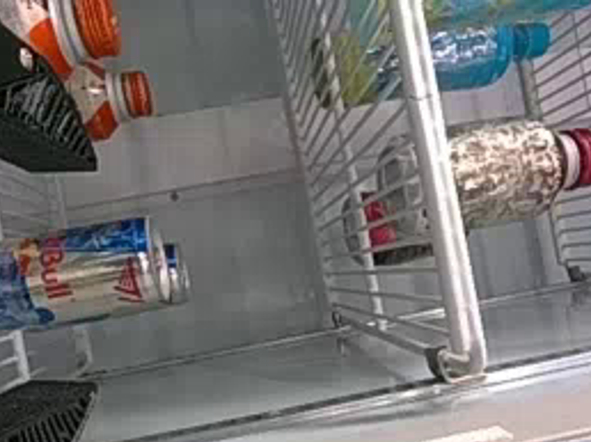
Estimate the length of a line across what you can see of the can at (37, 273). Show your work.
True size ≈ 5.2 cm
Endpoints: (31, 238), (47, 328)
Size in pixels = √((47 − 31)² + (328 − 238)²) = 91 px
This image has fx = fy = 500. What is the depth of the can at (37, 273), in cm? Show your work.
Distance from the camera = focal length × true size ÷ size in pixels = 500 × 5.2 ÷ 91 = 28.6 cm
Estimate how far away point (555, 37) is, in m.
0.576
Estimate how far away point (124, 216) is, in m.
0.562
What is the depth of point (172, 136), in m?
0.562
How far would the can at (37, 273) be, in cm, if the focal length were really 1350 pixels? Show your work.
Distance from the camera = focal length × true size ÷ size in pixels = 1350 × 5.2 ÷ 91 = 77.1 cm
